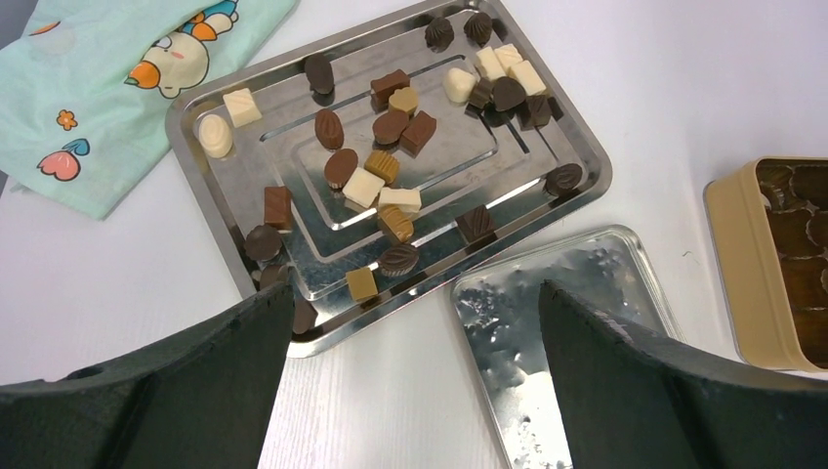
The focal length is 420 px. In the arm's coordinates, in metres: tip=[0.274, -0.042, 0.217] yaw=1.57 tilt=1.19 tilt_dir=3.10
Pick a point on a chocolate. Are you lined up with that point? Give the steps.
Chocolate: pixel (418, 134)
Spot straight below the gripper: (393, 334)
Gap right in the image: about 0.020 m
Gap up in the image: about 0.173 m
Image right, in the arm's axes = (cos(yaw), sin(yaw)) = (cos(1.57), sin(1.57)) = (0.001, 1.000)
Image up, in the arm's axes = (-sin(yaw), cos(yaw)) = (-1.000, 0.001)
Move = gap right * image right + gap up * image up = 0.020 * (0.001, 1.000) + 0.173 * (-1.000, 0.001) = (-0.173, 0.020) m
New position = tip + move = (0.274, -0.042) + (-0.173, 0.020) = (0.101, -0.022) m
Length of the move = sqrt((-0.173)^2 + 0.020^2) = 0.174 m
Lined up (within 0.02 m)? 0.174 >= 0.02, so no
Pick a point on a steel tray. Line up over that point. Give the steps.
Steel tray: pixel (484, 160)
Spot straight below the gripper: (393, 334)
Gap right in the image: about 0.084 m
Gap up in the image: about 0.157 m
Image right, in the arm's axes = (cos(yaw), sin(yaw)) = (cos(1.57), sin(1.57)) = (0.001, 1.000)
Image up, in the arm's axes = (-sin(yaw), cos(yaw)) = (-1.000, 0.001)
Move = gap right * image right + gap up * image up = 0.084 * (0.001, 1.000) + 0.157 * (-1.000, 0.001) = (-0.157, 0.084) m
New position = tip + move = (0.274, -0.042) + (-0.157, 0.084) = (0.117, 0.042) m
Length of the move = sqrt((-0.157)^2 + 0.084^2) = 0.178 m
Already lined up (within 0.02 m)? 0.178 >= 0.02, so no
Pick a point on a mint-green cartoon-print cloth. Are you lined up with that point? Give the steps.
Mint-green cartoon-print cloth: pixel (104, 59)
Spot straight below the gripper: (393, 334)
Gap right in the image: about -0.241 m
Gap up in the image: about 0.218 m
Image right, in the arm's axes = (cos(yaw), sin(yaw)) = (cos(1.57), sin(1.57)) = (0.001, 1.000)
Image up, in the arm's axes = (-sin(yaw), cos(yaw)) = (-1.000, 0.001)
Move = gap right * image right + gap up * image up = -0.241 * (0.001, 1.000) + 0.218 * (-1.000, 0.001) = (-0.218, -0.241) m
New position = tip + move = (0.274, -0.042) + (-0.218, -0.241) = (0.056, -0.283) m
Length of the move = sqrt((-0.218)^2 + (-0.241)^2) = 0.325 m
Lined up (within 0.02 m)? 0.325 >= 0.02, so no
